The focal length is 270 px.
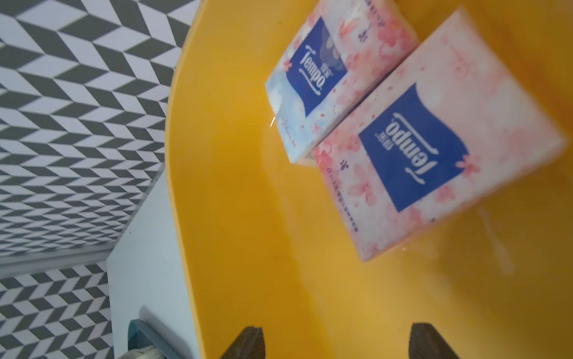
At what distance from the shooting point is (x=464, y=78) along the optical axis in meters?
0.076

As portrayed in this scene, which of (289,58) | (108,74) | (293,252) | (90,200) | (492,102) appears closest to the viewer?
(492,102)

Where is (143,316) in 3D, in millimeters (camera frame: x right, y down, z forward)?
(-210, 190, 415)

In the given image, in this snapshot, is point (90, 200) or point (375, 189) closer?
point (375, 189)

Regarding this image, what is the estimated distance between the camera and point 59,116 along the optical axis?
263mm

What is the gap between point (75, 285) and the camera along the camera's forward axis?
61.9cm

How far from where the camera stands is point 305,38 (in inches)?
4.80

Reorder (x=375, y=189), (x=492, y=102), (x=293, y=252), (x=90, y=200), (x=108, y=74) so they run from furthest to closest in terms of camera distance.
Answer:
(x=90, y=200), (x=108, y=74), (x=293, y=252), (x=375, y=189), (x=492, y=102)

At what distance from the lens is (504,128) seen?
0.229 feet

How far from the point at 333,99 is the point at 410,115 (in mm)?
34

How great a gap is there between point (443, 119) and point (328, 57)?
55mm

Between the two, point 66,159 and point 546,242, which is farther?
point 66,159

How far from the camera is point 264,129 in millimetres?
176

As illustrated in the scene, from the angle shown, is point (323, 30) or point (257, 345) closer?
point (257, 345)

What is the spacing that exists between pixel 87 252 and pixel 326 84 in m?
0.713

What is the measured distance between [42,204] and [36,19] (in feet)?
1.053

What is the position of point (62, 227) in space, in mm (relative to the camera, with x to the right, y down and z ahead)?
(-389, 78, 501)

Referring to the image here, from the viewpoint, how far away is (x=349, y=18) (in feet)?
0.347

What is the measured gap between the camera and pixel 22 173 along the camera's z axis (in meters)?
0.328

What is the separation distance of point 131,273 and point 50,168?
201 millimetres

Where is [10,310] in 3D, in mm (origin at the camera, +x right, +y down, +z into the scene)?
(-525, 232, 557)

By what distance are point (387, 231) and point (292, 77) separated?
79 millimetres

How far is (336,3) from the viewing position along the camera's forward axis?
0.110 meters
